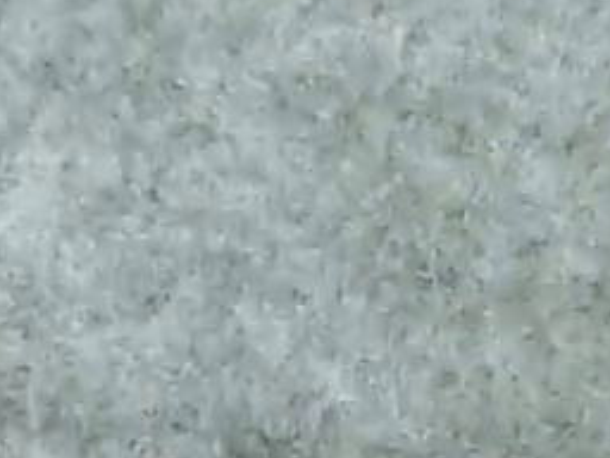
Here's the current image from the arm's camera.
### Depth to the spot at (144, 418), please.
approx. 13 cm

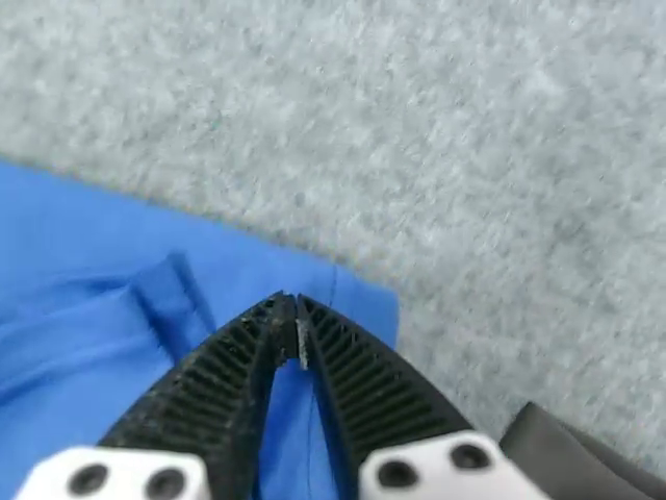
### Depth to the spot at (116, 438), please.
approx. 8 cm

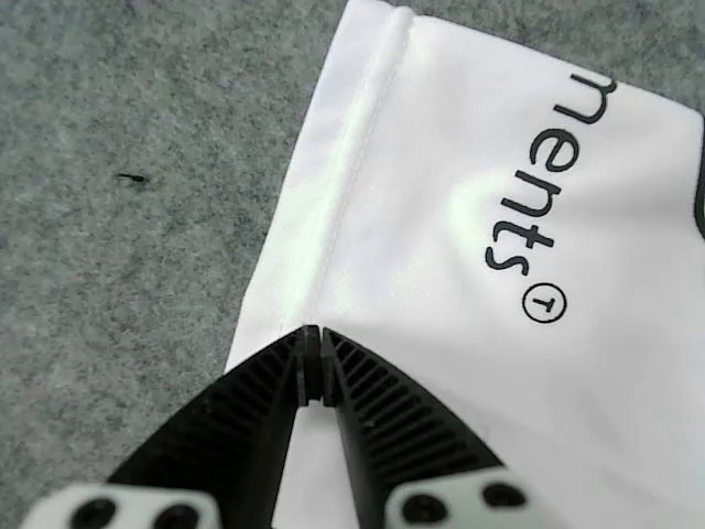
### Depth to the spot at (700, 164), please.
approx. 14 cm

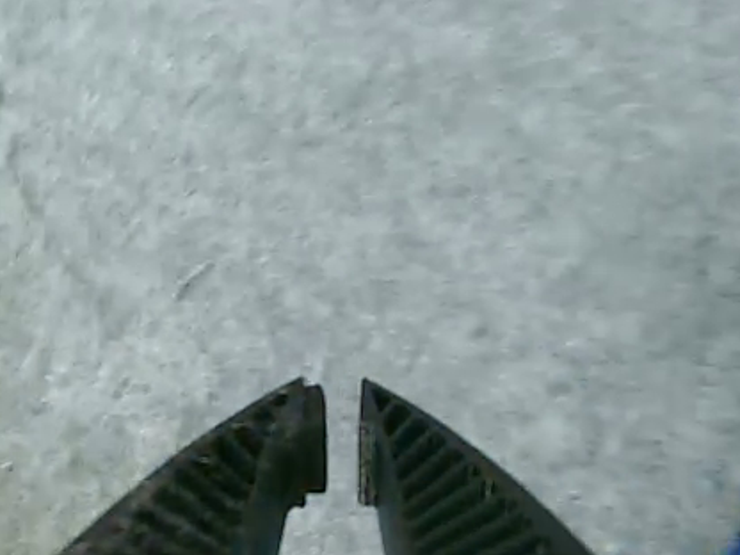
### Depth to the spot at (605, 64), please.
approx. 25 cm

